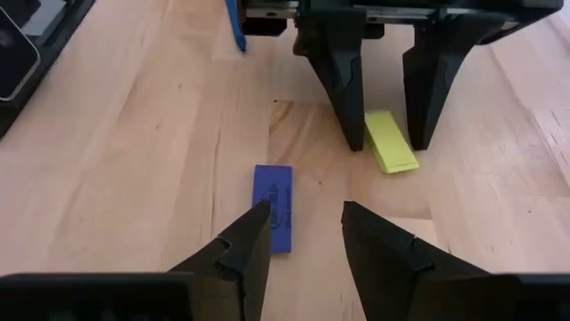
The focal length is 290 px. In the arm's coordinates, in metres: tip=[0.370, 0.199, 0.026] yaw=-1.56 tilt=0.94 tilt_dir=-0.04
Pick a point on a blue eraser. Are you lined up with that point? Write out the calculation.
Blue eraser: pixel (273, 176)
Where the gripper would land if lowered vertically: (298, 245)
Gap right in the picture ≈ -0.013 m
Gap up in the picture ≈ 0.034 m
Picture right, in the arm's axes = (cos(yaw), sin(yaw)) = (cos(-1.56), sin(-1.56)) = (0.011, -1.000)
Picture up, in the arm's axes = (-sin(yaw), cos(yaw)) = (1.000, 0.011)
Move = gap right × picture right + gap up × picture up = -0.013 × (0.011, -1.000) + 0.034 × (1.000, 0.011) = (0.034, 0.013) m
New position = tip + move = (0.370, 0.199) + (0.034, 0.013) = (0.404, 0.212) m
Distance to move = √(0.034² + 0.013²) = 0.036 m
Lined up (within 0.02 m)? 0.036 ≥ 0.02, so no
